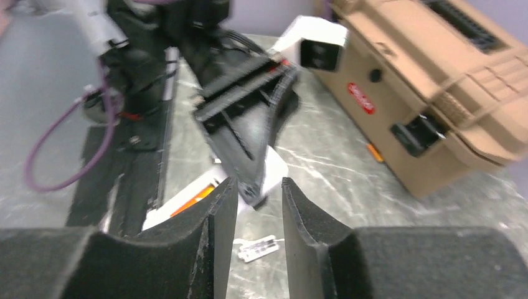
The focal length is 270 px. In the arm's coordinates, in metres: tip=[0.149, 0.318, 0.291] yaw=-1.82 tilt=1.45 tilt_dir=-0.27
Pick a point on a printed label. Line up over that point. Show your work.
Printed label: pixel (363, 102)
Where the gripper would land: (232, 268)
Offset right in the image ≈ 0.227 m
Offset up in the image ≈ 0.292 m
Image right, in the arm's axes = (cos(yaw), sin(yaw)) = (cos(-1.82), sin(-1.82)) = (-0.247, -0.969)
Image up, in the arm's axes = (-sin(yaw), cos(yaw)) = (0.969, -0.247)
Move = offset right × image right + offset up × image up = 0.227 × (-0.247, -0.969) + 0.292 × (0.969, -0.247) = (0.227, -0.292) m
New position = tip + move = (0.149, 0.318) + (0.227, -0.292) = (0.376, 0.026) m
Distance to move = √(0.227² + (-0.292)²) = 0.370 m
Lined up already (within 0.02 m)? 0.370 ≥ 0.02, so no
